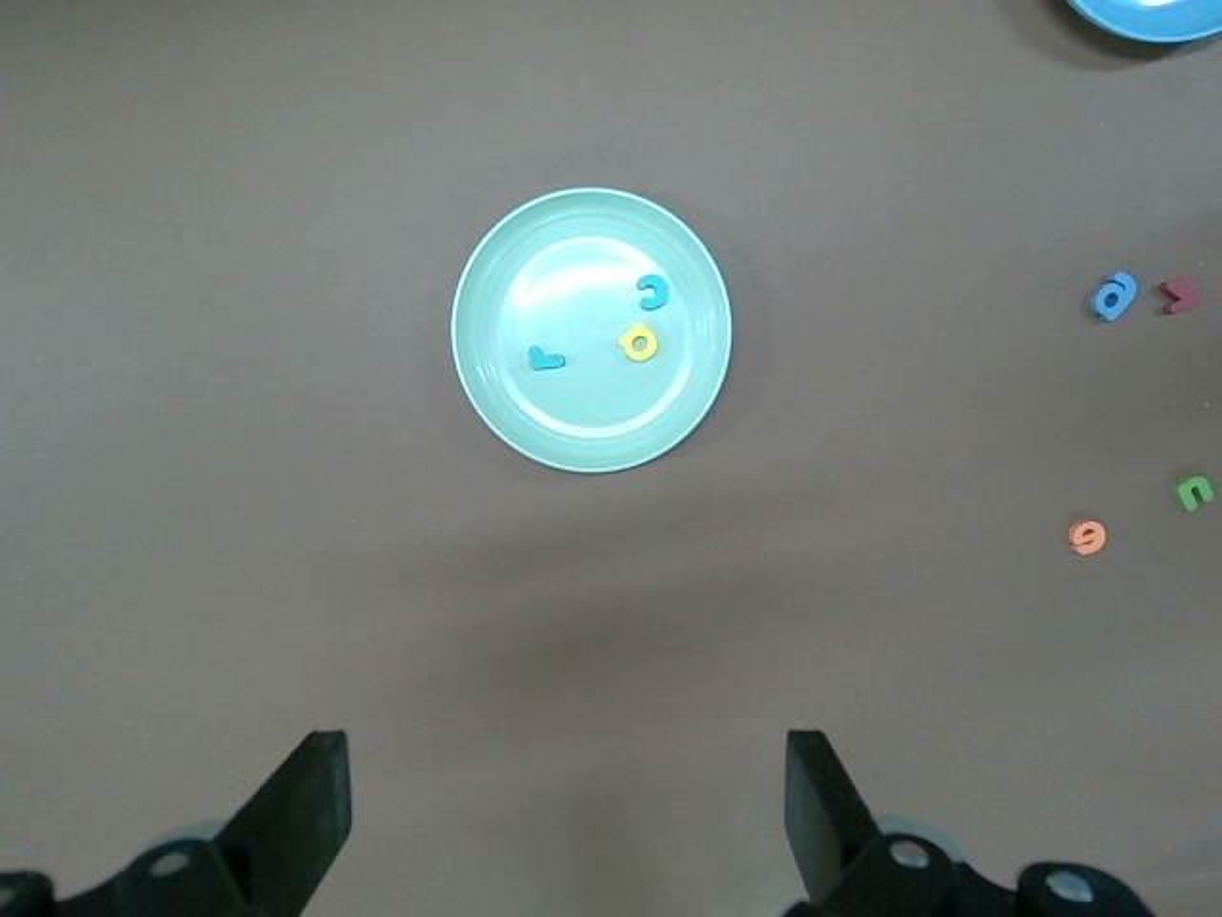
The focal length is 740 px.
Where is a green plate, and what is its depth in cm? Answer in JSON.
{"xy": [583, 268], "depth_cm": 53.2}
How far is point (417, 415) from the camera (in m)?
0.552
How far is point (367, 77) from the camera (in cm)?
51.5
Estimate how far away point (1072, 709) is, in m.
0.600
